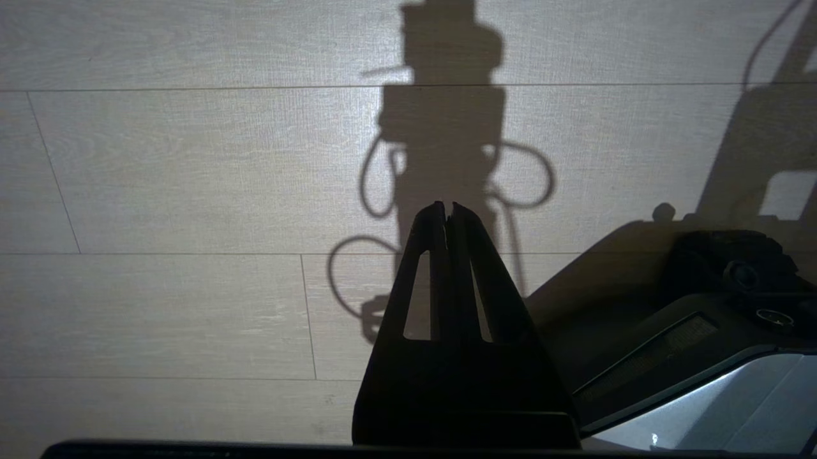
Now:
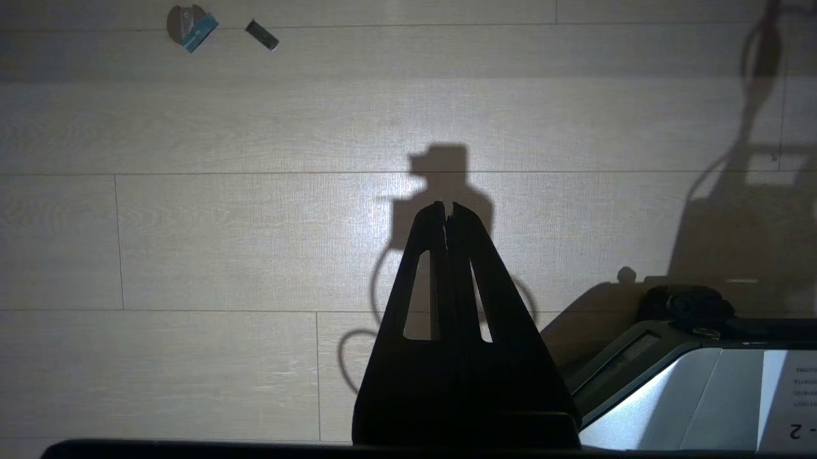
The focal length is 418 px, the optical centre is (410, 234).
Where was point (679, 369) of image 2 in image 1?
[743, 375]
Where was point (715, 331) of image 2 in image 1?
[785, 316]
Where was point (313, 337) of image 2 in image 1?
[299, 281]
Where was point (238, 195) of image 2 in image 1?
[190, 118]
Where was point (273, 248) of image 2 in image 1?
[243, 183]
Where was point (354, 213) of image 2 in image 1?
[338, 139]
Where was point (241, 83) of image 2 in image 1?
out of view
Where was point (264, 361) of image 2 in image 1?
[248, 305]
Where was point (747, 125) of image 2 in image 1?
out of view
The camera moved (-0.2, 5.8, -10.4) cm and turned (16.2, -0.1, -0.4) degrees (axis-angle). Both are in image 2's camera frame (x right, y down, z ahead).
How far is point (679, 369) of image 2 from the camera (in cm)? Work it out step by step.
In image 1: (743, 375)
Lens distortion: small
With the camera's turn undone = (743, 375) rotated by (-16.2, 0.1, 0.4) degrees = (795, 528)
Disparity in y = 528 - 369 = 159 px
Pixels from centre = 528 - 234 = 294 px
Depth = (focal length * move down - pixels from centre * move ahead) / disparity = (418 * 5.8 - 294 * (-10.4)) / 159 = (2424.4 - (-3057.6)) / 159 = 5482 / 159 = 34.5 cm
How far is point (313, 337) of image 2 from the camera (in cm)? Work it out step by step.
In image 1: (299, 281)
Lens distortion: small
With the camera's turn undone = (299, 281) rotated by (-16.2, 0.1, 0.4) degrees = (291, 407)
Disparity in y = 407 - 337 = 70 px
Pixels from centre = 407 - 234 = 173 px
Depth = (focal length * move down - pixels from centre * move ahead) / disparity = (418 * 5.8 - 173 * (-10.4)) / 70 = (2424.4 - (-1799.2)) / 70 = 4223.6 / 70 = 60.3 cm
